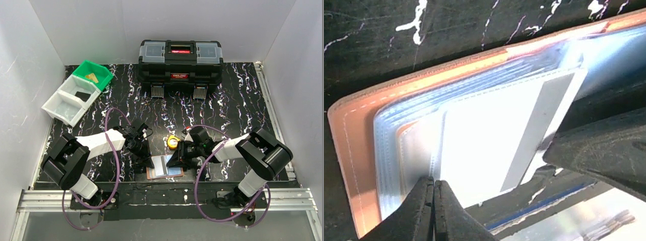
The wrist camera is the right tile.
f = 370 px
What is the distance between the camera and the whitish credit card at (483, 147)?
Estimated at 14.6 cm.
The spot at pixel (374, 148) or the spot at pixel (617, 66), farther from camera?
The spot at pixel (617, 66) lies farther out.
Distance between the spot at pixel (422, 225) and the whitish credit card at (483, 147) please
That's roughly 5.8 cm.
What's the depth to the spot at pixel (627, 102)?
The camera is 16.5 cm from the spot at pixel (627, 102).
